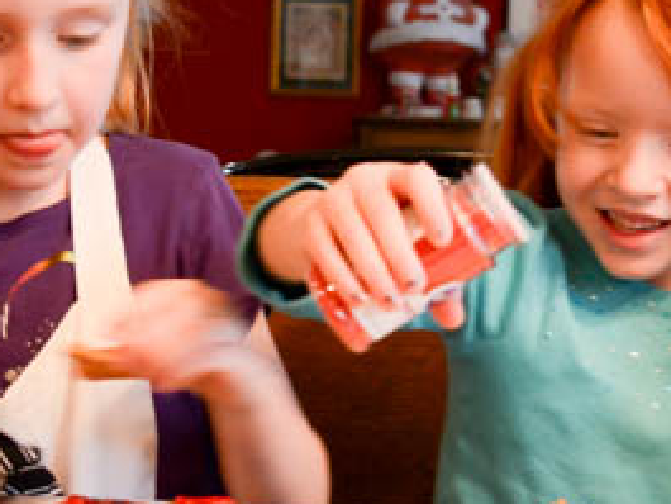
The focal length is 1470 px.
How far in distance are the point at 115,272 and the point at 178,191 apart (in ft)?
0.36

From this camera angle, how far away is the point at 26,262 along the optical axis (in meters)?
1.35

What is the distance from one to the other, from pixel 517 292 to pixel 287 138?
4.71m

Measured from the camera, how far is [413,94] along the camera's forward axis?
5.46 m

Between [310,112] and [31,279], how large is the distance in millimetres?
4578

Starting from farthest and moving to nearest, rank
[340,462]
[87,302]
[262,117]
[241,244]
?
[262,117], [340,462], [87,302], [241,244]

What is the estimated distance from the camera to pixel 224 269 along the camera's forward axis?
1402 millimetres

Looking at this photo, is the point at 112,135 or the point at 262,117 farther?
the point at 262,117

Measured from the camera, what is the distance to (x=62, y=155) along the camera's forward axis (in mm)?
1288

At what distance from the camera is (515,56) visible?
1365 millimetres

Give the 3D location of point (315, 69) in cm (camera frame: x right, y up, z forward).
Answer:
(-8, 72, 584)

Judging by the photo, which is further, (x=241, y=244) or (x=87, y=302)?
(x=87, y=302)

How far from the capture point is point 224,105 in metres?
6.00

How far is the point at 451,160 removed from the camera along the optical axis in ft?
7.06

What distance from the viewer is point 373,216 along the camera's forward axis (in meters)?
0.91

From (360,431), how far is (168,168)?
15.2 inches

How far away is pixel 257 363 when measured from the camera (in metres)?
1.25

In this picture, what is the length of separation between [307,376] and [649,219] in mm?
535

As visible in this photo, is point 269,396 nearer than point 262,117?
Yes

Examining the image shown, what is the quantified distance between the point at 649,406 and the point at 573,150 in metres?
0.24

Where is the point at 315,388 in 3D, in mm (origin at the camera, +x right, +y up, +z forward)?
(-22, -151, 1634)

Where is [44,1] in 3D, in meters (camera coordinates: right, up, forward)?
(-0.23, 0.20, 1.19)

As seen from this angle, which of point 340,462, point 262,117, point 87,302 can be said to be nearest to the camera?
point 87,302
